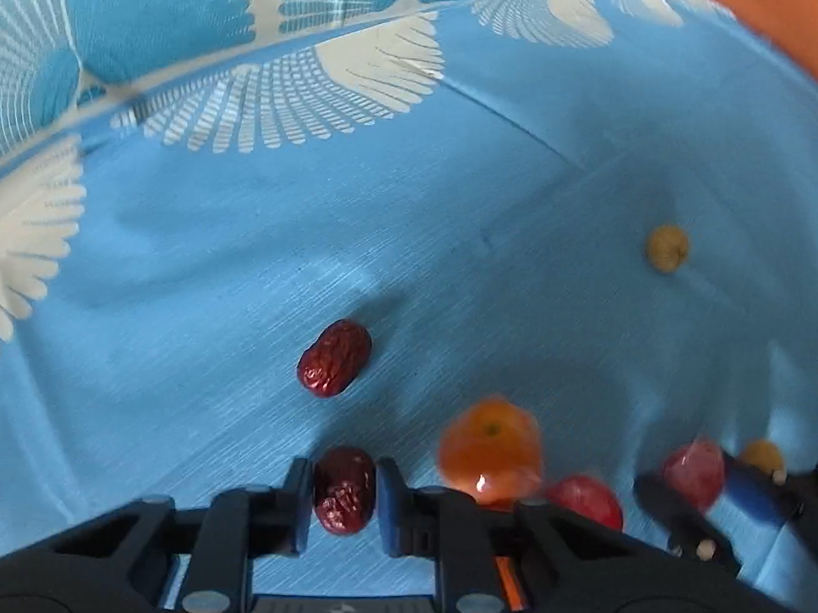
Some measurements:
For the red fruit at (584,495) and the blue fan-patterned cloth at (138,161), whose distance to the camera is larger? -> The blue fan-patterned cloth.
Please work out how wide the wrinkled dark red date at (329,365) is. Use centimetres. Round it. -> 2 cm.
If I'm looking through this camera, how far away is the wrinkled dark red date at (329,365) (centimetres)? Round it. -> 17 cm.
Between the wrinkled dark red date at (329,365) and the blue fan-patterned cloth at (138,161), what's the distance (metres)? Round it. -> 0.18 m.
